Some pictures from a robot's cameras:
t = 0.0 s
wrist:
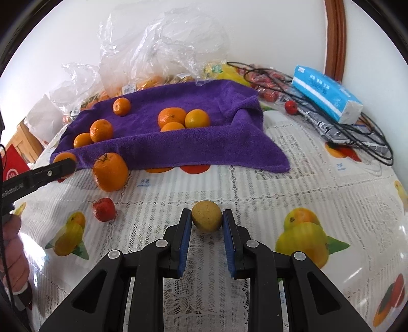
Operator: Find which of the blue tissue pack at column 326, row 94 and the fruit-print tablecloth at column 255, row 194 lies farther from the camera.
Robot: the blue tissue pack
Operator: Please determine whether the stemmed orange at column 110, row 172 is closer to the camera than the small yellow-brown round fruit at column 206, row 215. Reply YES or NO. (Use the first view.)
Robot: NO
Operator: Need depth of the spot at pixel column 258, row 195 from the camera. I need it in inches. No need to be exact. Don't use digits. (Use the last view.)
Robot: six inches
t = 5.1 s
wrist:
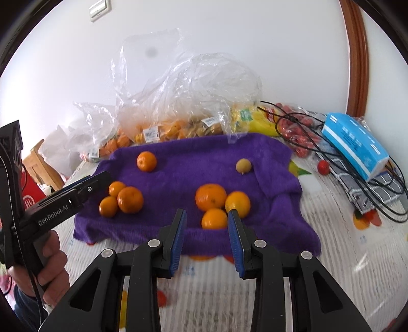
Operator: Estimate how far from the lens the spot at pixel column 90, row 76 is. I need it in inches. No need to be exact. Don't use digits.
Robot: fourteen inches
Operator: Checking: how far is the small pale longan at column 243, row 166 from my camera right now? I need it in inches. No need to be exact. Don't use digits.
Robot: ten inches
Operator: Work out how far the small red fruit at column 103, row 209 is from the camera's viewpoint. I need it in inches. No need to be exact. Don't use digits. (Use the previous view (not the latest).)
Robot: five inches
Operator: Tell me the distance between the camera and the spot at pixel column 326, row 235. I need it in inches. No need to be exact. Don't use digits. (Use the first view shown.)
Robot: four inches
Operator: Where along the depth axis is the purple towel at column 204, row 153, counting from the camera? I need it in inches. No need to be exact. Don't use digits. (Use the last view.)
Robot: twelve inches
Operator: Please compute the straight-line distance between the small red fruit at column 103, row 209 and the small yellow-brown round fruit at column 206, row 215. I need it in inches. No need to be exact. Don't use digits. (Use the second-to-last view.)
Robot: four inches
